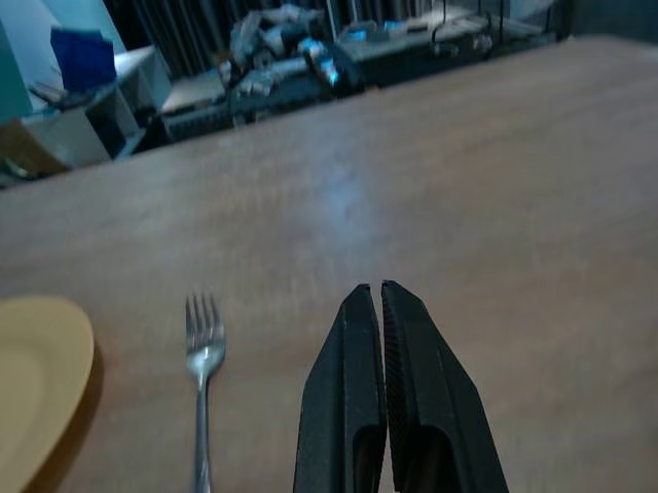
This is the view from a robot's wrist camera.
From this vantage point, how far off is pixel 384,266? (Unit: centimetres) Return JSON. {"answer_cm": 23.7}
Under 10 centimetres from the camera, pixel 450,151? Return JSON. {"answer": false}
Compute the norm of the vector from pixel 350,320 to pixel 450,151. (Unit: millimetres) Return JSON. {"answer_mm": 271}
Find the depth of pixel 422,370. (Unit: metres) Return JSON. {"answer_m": 0.074}
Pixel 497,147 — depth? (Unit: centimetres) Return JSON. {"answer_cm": 31.8}
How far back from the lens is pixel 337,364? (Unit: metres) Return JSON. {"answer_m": 0.076}
